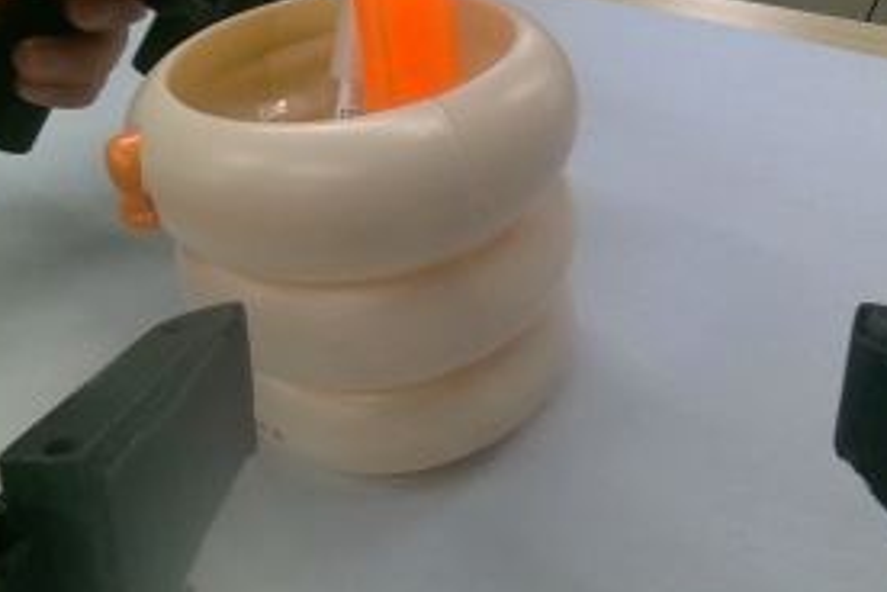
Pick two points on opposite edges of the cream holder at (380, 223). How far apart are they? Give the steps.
Physical span ≈ 8.9 cm
Edge pixels: (168, 233), (573, 233)
Span in pixels = 573 − 168 = 405 px
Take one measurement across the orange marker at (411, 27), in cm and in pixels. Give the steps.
Physical span ≈ 2.3 cm
Edge pixels: (358, 34), (454, 23)
Span in pixels = √((454 − 358)² + (34 − 23)²) = 97 px
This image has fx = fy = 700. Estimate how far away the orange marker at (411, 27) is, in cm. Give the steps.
Depth = focal length × physical span ÷ span in pixels = 700 × 2.3 ÷ 97 = 16.6 cm
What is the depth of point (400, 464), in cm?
17.1
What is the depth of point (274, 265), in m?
0.134
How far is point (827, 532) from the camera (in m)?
0.163
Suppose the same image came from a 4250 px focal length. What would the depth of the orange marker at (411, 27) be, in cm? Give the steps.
Depth = focal length × physical span ÷ span in pixels = 4250 × 2.3 ÷ 97 = 100.8 cm
